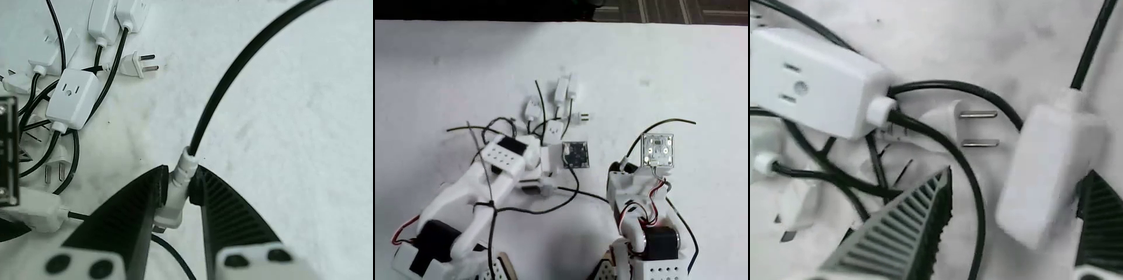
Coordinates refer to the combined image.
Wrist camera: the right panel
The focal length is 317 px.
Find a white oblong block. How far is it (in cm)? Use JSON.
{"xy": [1047, 169], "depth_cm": 10.4}
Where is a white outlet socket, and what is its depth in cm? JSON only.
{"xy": [809, 91], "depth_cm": 11.2}
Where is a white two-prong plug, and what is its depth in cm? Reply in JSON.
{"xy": [953, 126], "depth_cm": 12.8}
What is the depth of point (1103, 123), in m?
0.12
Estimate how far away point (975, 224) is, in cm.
14.4
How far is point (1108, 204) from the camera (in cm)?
10.3
